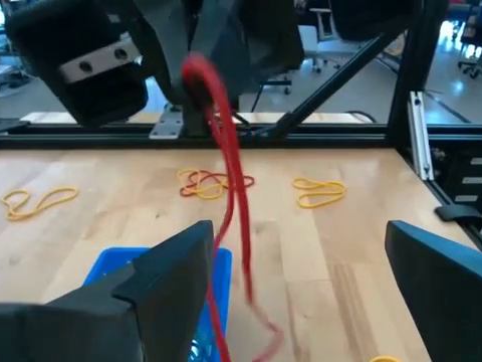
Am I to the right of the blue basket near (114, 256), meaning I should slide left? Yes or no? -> Yes
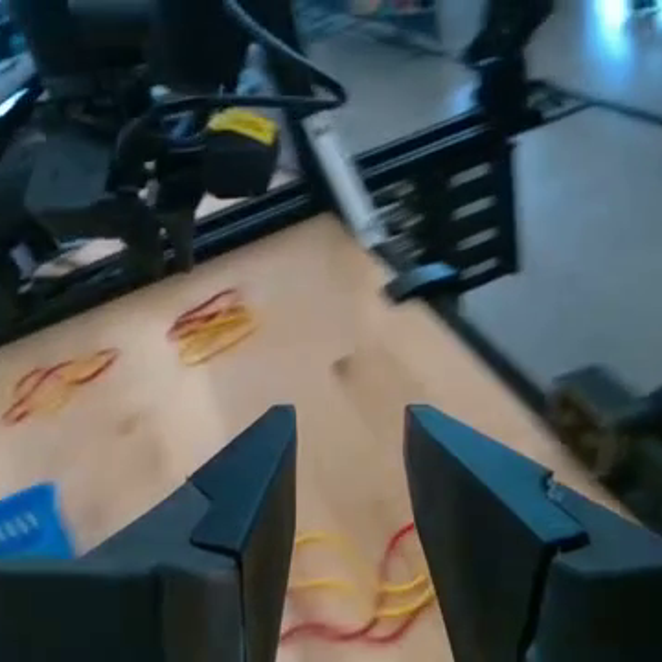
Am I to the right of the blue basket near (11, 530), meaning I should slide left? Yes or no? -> Yes
